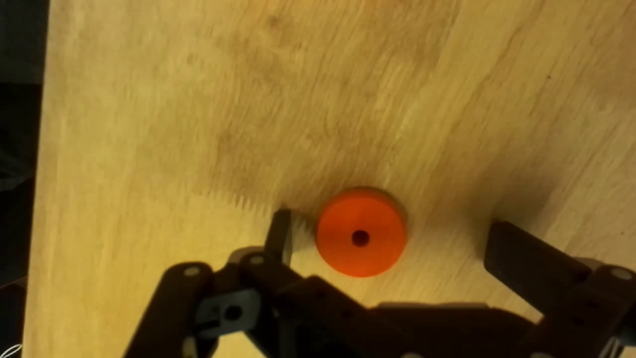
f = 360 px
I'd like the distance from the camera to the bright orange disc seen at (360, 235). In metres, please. 0.148 metres
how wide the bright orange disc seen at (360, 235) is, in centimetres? 3.5 centimetres
